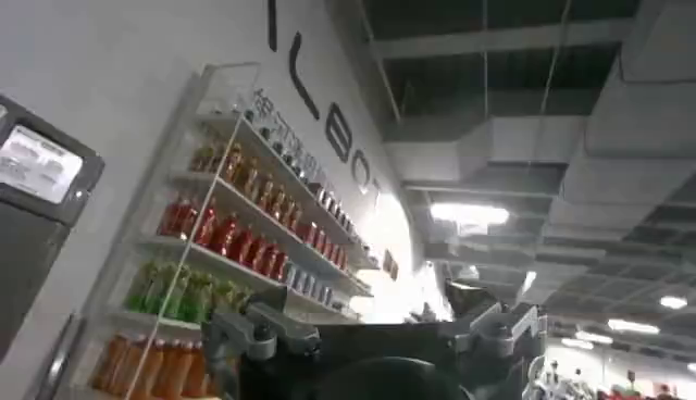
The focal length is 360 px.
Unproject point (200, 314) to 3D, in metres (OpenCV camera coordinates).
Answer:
(-0.766, 0.542, 1.809)

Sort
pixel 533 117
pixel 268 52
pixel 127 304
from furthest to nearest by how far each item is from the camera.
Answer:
pixel 533 117
pixel 268 52
pixel 127 304

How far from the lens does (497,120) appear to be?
454.6 centimetres

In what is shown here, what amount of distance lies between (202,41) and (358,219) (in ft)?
9.076

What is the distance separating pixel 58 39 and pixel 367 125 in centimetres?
325.4

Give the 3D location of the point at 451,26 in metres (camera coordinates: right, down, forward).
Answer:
(1.005, -1.821, 3.615)

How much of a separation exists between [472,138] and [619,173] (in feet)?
5.628

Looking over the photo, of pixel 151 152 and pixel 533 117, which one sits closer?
pixel 151 152

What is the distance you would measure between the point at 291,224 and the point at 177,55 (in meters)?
1.192

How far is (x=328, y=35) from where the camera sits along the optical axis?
323.2 centimetres

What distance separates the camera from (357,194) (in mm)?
4261

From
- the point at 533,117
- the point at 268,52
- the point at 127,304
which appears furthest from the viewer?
the point at 533,117

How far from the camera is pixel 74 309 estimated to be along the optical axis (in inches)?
59.24

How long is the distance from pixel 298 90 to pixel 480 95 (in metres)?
2.913

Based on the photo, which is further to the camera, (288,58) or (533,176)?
(533,176)

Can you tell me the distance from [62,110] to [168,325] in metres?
0.975

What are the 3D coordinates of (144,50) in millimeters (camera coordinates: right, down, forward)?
(-978, -735, 1674)

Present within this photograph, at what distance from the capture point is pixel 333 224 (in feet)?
9.911

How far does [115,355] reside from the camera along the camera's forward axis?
1567 millimetres

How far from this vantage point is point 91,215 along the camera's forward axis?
153.7cm

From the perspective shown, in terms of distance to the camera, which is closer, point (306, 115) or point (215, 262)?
point (215, 262)

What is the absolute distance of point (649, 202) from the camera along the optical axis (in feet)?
14.641

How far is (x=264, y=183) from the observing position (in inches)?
84.77
